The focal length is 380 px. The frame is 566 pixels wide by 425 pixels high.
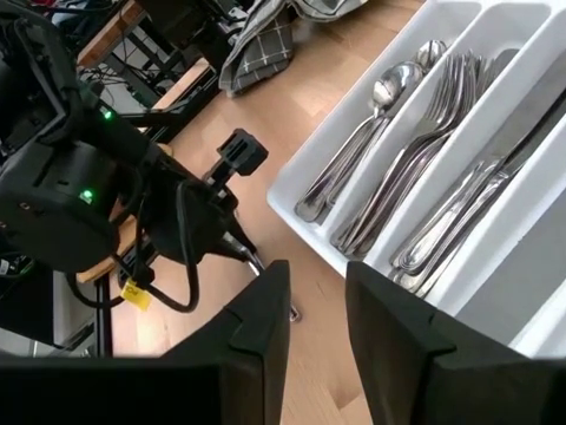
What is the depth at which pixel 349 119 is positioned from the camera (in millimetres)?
377

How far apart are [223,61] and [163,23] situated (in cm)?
11.1

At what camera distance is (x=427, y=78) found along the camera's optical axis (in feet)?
1.088

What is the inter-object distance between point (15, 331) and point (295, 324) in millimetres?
2319

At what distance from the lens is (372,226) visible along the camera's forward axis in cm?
32.1

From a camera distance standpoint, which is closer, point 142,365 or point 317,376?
point 142,365

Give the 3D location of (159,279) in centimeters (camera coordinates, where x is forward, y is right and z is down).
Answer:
(49.8, -16.0, 8.7)

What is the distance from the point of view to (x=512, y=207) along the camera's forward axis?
0.826 ft

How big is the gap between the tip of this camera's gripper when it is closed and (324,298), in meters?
0.233

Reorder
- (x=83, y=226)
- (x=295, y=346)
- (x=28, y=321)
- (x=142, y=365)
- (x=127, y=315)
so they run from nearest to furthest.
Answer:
(x=142, y=365) → (x=83, y=226) → (x=295, y=346) → (x=127, y=315) → (x=28, y=321)

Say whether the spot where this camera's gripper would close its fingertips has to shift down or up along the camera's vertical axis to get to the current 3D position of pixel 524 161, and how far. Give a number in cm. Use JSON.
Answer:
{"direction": "up", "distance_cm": 5.7}

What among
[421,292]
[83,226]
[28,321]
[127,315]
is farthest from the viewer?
[28,321]

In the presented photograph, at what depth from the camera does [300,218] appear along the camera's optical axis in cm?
38.2

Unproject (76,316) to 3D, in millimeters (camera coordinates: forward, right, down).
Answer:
(2275, -1231, 621)

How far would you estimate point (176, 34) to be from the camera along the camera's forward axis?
0.588m

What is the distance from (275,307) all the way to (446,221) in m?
0.254

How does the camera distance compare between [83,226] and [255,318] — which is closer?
[255,318]

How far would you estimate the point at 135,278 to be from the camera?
0.336 m

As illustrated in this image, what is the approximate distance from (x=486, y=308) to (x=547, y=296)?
0.118 ft

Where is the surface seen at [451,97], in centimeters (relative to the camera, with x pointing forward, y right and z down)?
(32.3, 14.3, -9.7)

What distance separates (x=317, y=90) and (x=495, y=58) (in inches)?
8.42

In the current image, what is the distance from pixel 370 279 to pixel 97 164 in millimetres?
223

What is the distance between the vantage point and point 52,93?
0.795 feet

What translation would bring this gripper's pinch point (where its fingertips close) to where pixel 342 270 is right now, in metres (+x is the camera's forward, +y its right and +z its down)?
(0.170, 0.032, 0.024)

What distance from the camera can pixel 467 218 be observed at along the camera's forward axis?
28.6 centimetres

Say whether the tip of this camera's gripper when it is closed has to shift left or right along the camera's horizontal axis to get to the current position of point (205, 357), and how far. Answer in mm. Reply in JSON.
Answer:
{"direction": "left", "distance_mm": 23}
